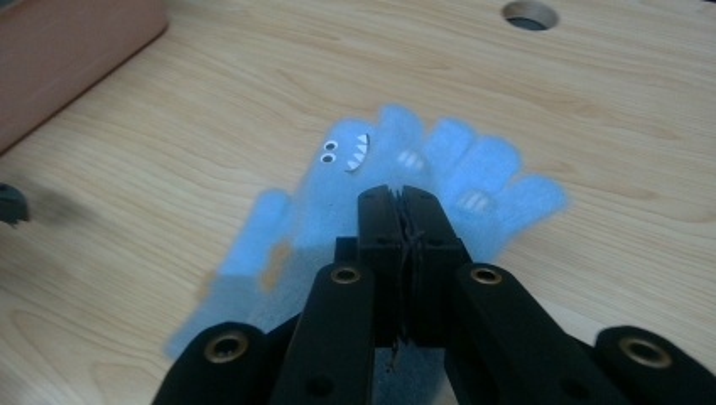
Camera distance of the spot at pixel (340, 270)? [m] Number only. 0.074
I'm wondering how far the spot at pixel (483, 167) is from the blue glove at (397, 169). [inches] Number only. 2.1
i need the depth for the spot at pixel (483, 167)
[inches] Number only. 9.0
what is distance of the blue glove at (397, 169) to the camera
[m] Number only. 0.226
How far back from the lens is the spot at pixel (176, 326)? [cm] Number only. 18.7
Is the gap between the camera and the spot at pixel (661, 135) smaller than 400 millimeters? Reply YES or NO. YES
